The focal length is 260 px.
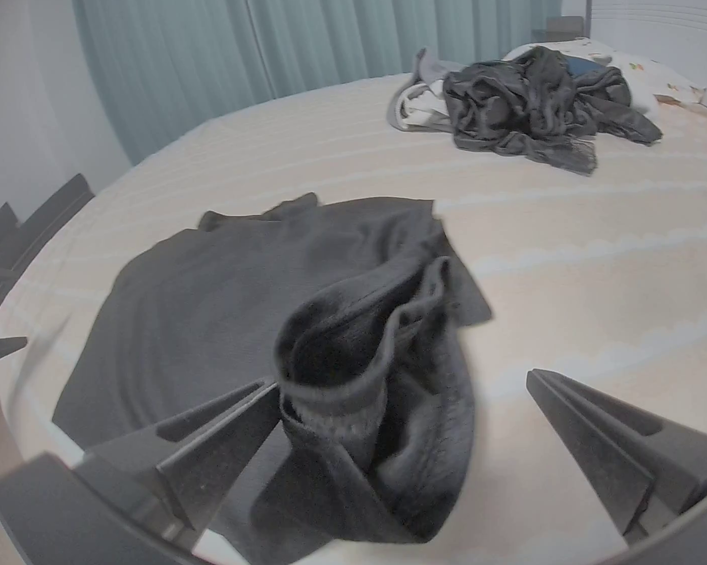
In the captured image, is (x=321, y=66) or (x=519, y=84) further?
(x=321, y=66)

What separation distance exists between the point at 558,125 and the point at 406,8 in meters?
1.314

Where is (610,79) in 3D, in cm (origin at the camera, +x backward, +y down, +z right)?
(-17.5, -26.3, 33.1)

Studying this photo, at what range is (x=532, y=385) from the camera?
8.4 centimetres

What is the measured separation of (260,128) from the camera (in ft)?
1.975

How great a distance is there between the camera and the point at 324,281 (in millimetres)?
156

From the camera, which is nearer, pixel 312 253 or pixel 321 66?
pixel 312 253

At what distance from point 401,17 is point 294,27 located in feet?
1.882

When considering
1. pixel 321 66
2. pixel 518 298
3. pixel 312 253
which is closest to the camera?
pixel 518 298

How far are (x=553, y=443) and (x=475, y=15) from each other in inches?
64.56

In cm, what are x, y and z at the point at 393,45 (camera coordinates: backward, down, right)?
(-100.9, -120.4, 15.7)

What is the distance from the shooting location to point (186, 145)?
795 mm

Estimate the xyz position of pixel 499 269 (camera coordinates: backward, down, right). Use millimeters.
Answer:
(-144, -7, 88)

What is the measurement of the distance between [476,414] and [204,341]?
15.1 cm

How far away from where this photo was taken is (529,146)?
0.677 feet

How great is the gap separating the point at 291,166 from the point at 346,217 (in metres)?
0.205

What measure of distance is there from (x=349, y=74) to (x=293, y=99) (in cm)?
52.5

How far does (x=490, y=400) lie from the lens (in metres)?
0.101

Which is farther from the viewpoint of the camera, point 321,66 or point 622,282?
point 321,66

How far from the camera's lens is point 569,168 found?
0.609ft

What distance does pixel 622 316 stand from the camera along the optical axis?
9.7 cm

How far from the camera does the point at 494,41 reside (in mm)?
888

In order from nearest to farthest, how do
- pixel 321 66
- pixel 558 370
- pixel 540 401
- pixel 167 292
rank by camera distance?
1. pixel 540 401
2. pixel 558 370
3. pixel 167 292
4. pixel 321 66
